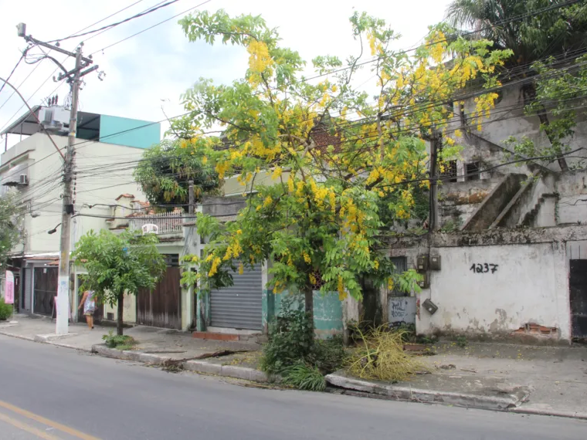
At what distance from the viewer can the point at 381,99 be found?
441 inches

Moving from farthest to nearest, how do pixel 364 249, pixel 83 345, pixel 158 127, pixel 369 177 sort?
1. pixel 158 127
2. pixel 83 345
3. pixel 369 177
4. pixel 364 249

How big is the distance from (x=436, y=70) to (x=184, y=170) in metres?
12.4

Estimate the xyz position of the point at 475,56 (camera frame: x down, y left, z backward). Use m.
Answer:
(-3.70, -4.12, -11.08)

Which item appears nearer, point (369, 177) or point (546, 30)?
point (369, 177)

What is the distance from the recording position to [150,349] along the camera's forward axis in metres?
13.1

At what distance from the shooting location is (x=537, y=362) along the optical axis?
9591 millimetres

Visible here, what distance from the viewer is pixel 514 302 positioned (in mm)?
11040

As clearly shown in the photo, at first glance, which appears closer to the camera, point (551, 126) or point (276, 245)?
point (276, 245)

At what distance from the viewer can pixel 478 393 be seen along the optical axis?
7.53 m

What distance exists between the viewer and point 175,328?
55.2 feet

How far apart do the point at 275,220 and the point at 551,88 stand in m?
9.46

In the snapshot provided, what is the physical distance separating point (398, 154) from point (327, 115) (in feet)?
7.90

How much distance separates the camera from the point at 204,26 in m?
8.72

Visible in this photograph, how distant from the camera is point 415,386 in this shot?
808cm

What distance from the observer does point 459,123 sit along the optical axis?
21.0 meters

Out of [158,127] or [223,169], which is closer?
[223,169]

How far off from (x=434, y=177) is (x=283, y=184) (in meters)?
4.27

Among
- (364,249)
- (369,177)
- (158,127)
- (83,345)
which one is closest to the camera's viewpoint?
(364,249)

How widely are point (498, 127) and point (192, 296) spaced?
1498 cm

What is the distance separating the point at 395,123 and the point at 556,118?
374 inches

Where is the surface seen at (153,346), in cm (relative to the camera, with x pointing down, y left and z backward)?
(356, 393, -1353)

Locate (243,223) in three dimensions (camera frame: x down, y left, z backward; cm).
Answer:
(7, 97, -942)
